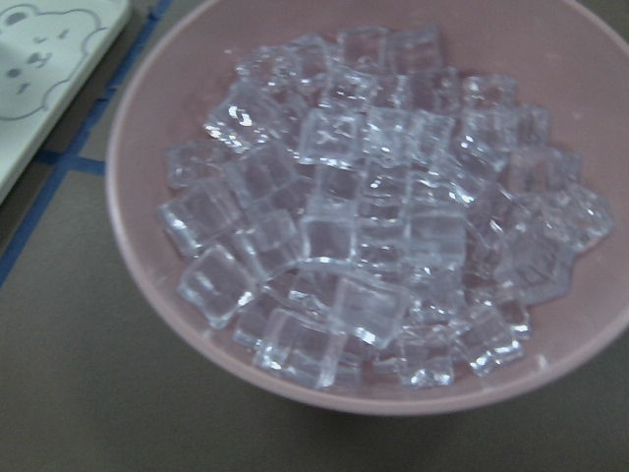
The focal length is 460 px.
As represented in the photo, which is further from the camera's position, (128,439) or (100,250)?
(100,250)

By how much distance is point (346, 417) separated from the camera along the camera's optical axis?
0.199 metres

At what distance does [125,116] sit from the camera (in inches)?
7.13

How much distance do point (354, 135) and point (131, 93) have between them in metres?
0.096

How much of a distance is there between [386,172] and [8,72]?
26.6 cm

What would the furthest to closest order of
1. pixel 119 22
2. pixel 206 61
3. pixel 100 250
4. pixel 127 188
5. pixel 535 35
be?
pixel 119 22 → pixel 100 250 → pixel 206 61 → pixel 535 35 → pixel 127 188

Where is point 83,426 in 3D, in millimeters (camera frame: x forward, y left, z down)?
(203, 103, 84)

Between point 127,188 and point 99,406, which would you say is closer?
point 127,188

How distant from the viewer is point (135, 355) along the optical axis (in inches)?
8.49

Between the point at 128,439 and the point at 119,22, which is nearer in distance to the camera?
the point at 128,439

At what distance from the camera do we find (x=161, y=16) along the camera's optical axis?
32.3 centimetres

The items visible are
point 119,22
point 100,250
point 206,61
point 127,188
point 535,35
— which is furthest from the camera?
point 119,22

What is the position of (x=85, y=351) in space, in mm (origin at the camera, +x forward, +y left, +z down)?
(217, 109, 54)

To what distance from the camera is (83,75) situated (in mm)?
298

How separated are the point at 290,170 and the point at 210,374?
3.93 inches

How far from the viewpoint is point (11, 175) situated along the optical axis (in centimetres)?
26.0

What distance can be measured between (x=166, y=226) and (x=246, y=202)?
0.034 metres

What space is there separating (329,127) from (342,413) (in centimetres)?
12.7

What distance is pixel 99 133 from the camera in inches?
10.92

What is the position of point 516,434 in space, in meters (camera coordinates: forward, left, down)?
(0.193, -0.085, 0.083)

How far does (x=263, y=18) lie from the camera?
22.5 cm

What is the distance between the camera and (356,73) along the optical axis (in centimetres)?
22.2

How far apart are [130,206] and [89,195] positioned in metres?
0.109
